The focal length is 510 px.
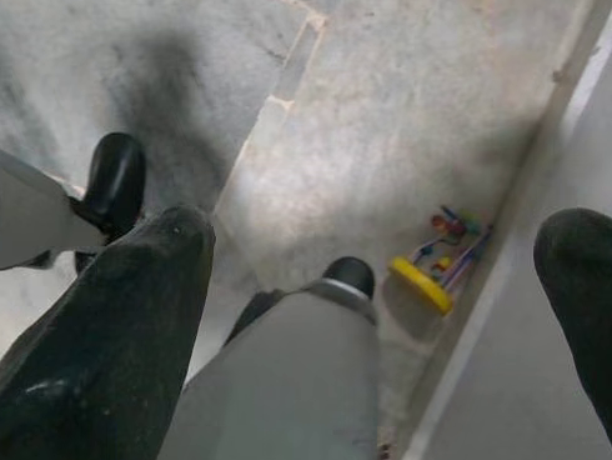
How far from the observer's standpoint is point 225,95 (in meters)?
0.644

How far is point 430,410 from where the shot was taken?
21.88 inches

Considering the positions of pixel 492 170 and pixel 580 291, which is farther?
pixel 492 170

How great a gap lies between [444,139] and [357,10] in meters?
0.192

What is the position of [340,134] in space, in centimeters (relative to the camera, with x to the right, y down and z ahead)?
(4.3, -11.9, 62.7)

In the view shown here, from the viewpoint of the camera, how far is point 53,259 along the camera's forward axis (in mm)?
482

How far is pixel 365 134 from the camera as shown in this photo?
0.623 metres

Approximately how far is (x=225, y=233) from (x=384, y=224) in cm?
20.1

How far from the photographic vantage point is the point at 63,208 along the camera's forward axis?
0.474 metres

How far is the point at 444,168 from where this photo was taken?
2.007 ft

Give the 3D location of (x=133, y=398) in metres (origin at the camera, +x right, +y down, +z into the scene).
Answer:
(-0.022, 0.022, 0.068)

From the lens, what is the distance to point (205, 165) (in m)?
0.654

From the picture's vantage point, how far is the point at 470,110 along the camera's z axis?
0.603 m

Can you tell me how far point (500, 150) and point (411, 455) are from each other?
0.363 meters

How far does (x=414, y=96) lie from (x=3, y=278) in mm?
589

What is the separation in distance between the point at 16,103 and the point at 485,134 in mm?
604

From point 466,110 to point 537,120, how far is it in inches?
3.38

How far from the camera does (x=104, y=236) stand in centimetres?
56.9

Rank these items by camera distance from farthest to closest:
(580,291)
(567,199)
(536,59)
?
(536,59) > (567,199) > (580,291)

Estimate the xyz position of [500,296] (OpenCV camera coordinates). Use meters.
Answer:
(0.199, 0.068, 0.515)

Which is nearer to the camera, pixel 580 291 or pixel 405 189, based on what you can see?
pixel 580 291

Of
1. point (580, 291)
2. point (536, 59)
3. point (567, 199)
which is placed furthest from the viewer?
point (536, 59)
